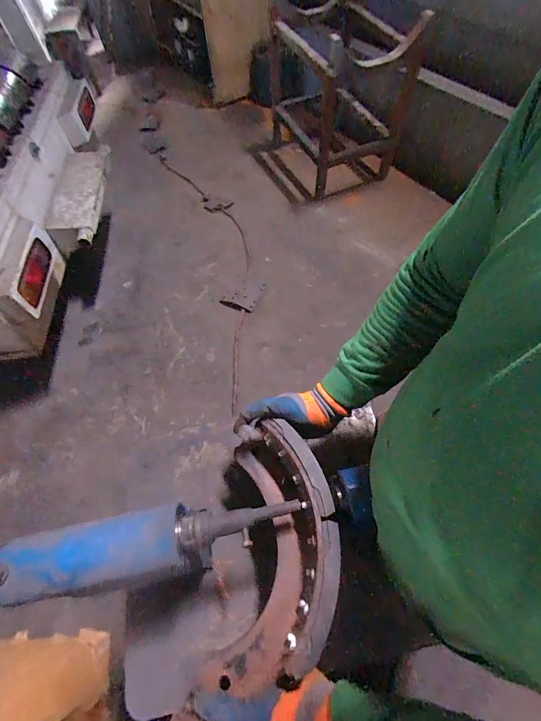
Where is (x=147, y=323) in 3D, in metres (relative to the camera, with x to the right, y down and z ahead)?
(-0.601, -0.179, 1.635)

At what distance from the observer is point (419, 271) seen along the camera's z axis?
393 millimetres

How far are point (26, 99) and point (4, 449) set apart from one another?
1.441 meters

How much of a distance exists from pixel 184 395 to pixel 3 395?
0.701 m

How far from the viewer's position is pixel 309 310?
1.641 metres

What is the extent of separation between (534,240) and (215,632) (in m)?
0.612

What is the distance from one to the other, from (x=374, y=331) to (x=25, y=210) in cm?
142.9

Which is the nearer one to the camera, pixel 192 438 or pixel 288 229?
pixel 192 438

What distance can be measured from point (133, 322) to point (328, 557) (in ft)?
4.905

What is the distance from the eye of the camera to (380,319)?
0.432 metres

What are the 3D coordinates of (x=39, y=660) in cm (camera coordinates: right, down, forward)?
(-65.3, 85.0, 94.7)

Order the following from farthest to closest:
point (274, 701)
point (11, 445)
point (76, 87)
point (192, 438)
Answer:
point (76, 87), point (11, 445), point (192, 438), point (274, 701)

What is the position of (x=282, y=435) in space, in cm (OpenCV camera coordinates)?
(1.6, 10.2, 45.6)

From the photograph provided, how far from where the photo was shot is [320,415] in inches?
18.22

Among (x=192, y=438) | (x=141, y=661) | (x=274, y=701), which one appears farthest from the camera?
(x=192, y=438)

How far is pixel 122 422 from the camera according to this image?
1.366 metres

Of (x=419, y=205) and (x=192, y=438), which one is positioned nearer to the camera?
(x=192, y=438)

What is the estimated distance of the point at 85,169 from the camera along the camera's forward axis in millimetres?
1506

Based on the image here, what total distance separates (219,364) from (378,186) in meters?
1.343

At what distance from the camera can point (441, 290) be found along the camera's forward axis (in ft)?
1.242

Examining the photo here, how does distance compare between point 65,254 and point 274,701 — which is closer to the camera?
point 274,701

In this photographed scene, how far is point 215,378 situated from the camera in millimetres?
1448

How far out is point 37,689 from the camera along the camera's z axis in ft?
2.793
